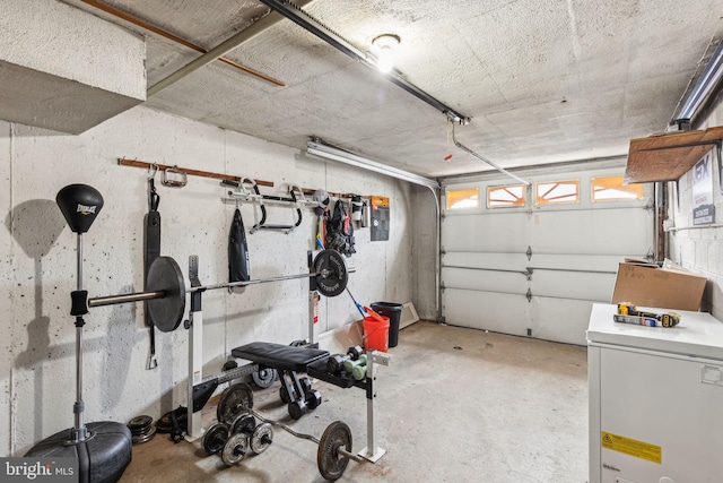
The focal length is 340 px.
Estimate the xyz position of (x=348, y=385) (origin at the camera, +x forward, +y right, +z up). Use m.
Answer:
(2.22, -0.09, -0.94)

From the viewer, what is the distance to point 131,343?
2.48 metres

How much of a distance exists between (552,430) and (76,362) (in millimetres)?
3253

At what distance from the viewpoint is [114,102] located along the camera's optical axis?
1.67 metres

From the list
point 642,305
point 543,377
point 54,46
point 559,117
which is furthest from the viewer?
point 543,377

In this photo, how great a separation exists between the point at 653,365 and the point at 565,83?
168 cm

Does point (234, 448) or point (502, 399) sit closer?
point (234, 448)

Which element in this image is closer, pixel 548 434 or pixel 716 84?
pixel 716 84

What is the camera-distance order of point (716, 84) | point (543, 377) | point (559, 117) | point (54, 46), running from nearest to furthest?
point (54, 46) < point (716, 84) < point (559, 117) < point (543, 377)

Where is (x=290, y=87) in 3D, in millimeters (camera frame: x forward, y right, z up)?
(2213, -461, 1002)

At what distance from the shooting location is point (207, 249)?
2926mm

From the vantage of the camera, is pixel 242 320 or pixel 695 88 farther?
pixel 242 320

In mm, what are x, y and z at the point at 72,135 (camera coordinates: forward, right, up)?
(2199, -1871, 688)

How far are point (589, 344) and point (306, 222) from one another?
2.89 metres

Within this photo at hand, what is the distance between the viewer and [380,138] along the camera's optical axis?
3363mm

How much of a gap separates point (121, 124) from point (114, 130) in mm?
64

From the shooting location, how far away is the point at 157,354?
8.58ft

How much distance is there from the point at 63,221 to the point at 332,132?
211 centimetres

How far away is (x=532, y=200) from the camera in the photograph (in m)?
4.84

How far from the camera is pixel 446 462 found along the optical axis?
2.17 metres

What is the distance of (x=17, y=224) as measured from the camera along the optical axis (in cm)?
199

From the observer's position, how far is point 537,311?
479cm

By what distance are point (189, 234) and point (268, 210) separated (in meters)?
0.83
